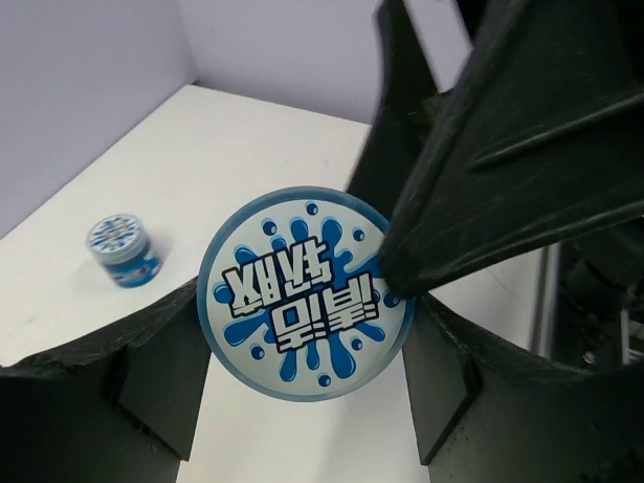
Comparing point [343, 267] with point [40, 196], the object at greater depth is point [40, 196].
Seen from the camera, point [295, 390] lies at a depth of 4 centimeters.
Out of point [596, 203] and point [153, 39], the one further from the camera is point [153, 39].
